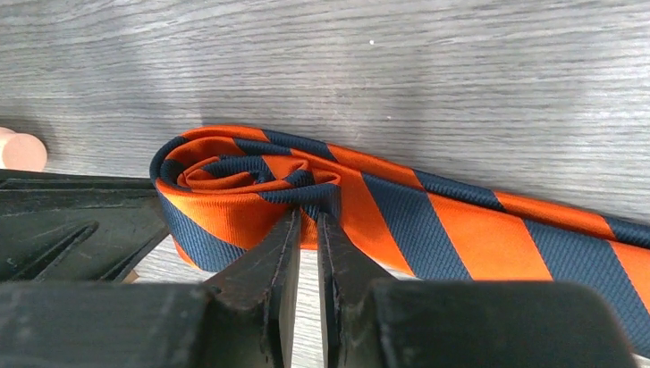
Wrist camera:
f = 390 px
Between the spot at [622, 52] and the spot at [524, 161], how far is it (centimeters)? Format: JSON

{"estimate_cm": 3.9}

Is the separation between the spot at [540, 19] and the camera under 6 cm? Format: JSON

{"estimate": false}

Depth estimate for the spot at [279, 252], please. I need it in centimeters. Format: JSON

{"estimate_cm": 10.2}

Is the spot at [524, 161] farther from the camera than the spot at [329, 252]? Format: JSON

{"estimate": true}

